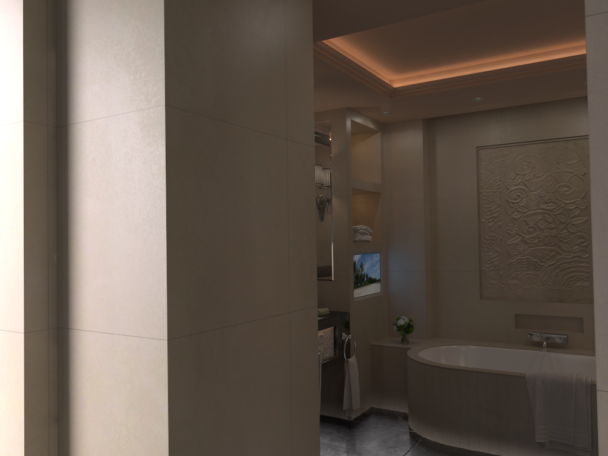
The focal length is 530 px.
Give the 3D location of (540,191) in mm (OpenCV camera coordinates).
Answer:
(1950, -301, 4339)

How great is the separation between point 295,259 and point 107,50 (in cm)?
94

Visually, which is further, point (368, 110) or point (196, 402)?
point (368, 110)

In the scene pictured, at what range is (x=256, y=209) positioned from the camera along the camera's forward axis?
176 cm

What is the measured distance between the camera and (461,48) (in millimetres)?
3386

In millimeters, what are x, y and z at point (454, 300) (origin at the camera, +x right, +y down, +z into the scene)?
(1334, 645, 4668)

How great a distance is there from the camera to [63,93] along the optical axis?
1.66m

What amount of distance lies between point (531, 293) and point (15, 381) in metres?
3.91

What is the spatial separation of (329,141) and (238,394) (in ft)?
9.69

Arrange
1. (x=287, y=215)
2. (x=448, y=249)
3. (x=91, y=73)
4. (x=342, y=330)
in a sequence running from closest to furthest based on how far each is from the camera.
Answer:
(x=91, y=73) → (x=287, y=215) → (x=342, y=330) → (x=448, y=249)

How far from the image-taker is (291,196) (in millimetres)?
1952

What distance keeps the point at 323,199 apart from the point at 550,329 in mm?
2130

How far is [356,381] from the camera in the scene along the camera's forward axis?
13.2 feet

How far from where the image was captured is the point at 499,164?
451cm

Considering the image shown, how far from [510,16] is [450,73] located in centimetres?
89

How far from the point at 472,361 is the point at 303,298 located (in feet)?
9.44

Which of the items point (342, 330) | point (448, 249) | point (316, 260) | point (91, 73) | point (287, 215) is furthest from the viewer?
point (448, 249)

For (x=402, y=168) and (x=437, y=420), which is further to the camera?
(x=402, y=168)

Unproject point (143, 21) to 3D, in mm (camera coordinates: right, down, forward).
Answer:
(-447, -577, 1472)

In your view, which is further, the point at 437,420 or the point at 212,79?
the point at 437,420

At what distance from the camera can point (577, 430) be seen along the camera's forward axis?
10.4ft

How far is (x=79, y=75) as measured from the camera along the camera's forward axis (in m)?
1.62

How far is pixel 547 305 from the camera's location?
4.27 metres
